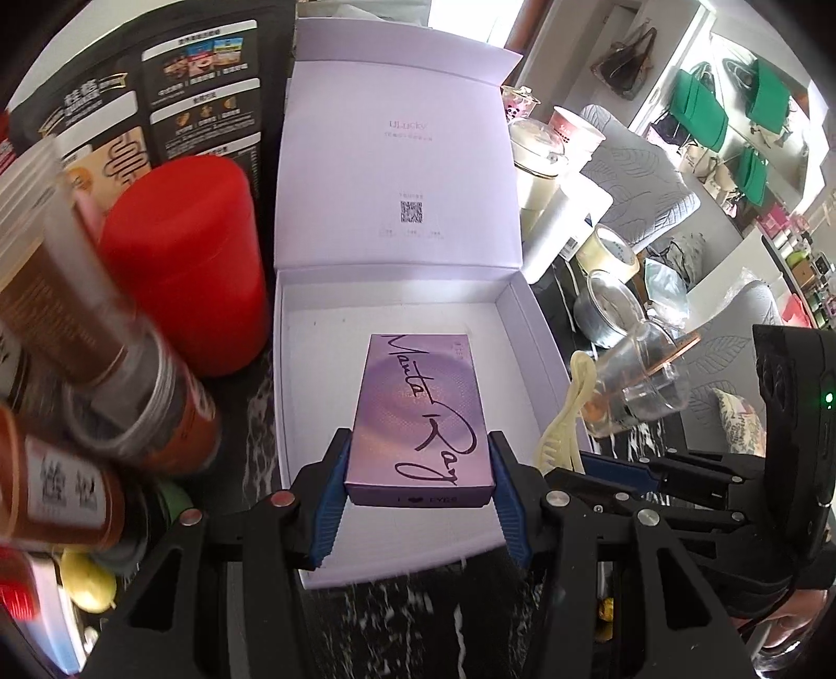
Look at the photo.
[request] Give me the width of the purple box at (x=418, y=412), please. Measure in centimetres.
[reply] roughly 5.0 cm
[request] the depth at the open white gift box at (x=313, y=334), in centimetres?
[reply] roughly 27.0 cm
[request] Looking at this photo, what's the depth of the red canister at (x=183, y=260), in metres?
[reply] roughly 0.127 m
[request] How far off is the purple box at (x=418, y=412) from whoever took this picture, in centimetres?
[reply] roughly 12.2 cm
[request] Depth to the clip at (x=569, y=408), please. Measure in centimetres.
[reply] roughly 14.9 cm
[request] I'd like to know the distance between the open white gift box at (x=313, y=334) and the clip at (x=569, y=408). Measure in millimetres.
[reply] roughly 211 mm
